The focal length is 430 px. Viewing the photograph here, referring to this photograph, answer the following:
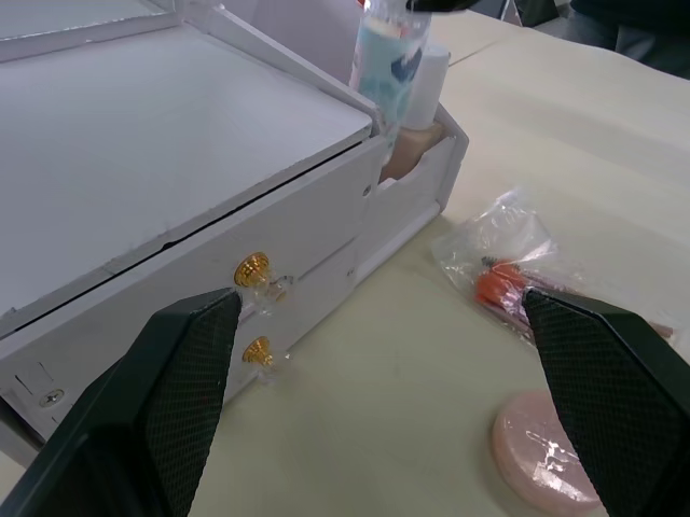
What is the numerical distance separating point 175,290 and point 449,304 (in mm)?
180

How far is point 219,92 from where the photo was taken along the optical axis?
6.70 inches

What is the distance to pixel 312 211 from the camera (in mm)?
159

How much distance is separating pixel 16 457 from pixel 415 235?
0.244 meters

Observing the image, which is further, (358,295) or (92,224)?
(358,295)

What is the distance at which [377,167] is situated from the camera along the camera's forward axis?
18.5cm

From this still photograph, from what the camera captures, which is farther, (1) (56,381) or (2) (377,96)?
(2) (377,96)

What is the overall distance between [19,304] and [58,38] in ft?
0.482

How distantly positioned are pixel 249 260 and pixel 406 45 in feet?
0.390

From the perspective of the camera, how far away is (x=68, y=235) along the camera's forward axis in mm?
109

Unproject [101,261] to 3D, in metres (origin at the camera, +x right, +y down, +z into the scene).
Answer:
(-0.060, 0.001, 0.104)

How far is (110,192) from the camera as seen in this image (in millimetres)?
122

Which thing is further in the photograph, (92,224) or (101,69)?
(101,69)

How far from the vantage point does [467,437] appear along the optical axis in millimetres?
200

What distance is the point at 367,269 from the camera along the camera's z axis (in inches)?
10.15

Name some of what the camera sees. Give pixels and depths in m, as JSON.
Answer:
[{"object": "cream bottle", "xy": [415, 144], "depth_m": 0.259}]

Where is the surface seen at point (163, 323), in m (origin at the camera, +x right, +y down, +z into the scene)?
(-0.032, 0.011, 0.074)

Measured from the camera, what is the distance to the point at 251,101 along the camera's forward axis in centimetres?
16.7
